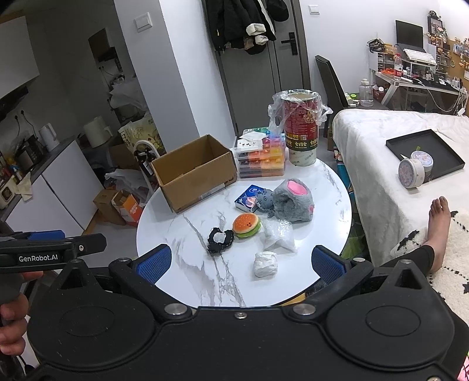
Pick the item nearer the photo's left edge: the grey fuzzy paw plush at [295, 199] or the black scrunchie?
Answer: the black scrunchie
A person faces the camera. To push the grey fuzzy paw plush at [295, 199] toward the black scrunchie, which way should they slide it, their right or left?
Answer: right
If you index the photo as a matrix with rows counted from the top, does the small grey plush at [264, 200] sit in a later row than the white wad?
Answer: no
